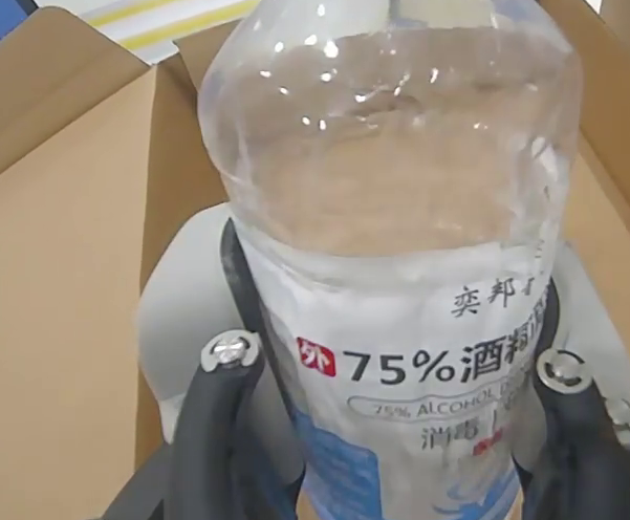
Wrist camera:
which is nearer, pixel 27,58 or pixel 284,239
Pixel 284,239.
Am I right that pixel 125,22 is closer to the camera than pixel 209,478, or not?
No.
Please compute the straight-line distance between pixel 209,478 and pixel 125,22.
2541 millimetres.
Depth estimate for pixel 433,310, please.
76 millimetres.
